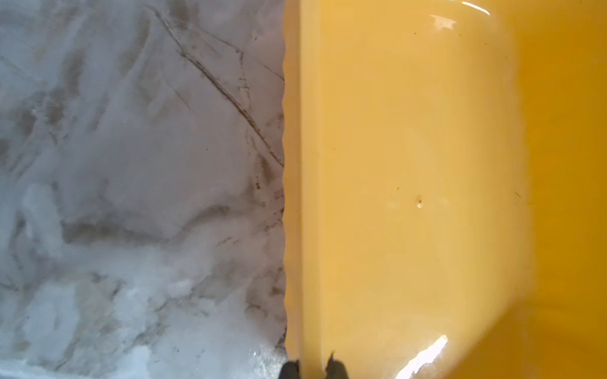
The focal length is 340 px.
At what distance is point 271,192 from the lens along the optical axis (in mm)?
170

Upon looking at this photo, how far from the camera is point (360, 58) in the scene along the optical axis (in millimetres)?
169

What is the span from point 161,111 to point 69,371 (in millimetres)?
111

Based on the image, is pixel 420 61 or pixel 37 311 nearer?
pixel 37 311

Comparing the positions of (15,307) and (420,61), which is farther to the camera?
(420,61)

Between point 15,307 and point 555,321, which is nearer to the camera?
point 15,307

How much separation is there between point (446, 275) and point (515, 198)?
5.9 centimetres

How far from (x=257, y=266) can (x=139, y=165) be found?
69 mm

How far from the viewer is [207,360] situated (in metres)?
0.165

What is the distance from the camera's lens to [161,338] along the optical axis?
0.159 meters

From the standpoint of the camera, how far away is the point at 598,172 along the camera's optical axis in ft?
0.520

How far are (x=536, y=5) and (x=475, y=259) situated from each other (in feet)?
0.415

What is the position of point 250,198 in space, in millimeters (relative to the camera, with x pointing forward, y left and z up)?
(167, 25, -4)

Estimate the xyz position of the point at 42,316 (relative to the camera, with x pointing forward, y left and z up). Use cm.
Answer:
(14.6, 10.7, -4.9)

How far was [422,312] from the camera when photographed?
171 mm

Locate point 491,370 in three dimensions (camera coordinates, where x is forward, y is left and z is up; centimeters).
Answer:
(18.0, -10.0, -9.0)

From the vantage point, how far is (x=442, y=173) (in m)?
0.176

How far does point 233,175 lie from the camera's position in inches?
6.49

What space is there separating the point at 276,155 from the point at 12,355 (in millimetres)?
133

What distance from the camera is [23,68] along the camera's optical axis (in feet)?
0.458

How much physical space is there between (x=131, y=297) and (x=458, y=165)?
0.556 feet
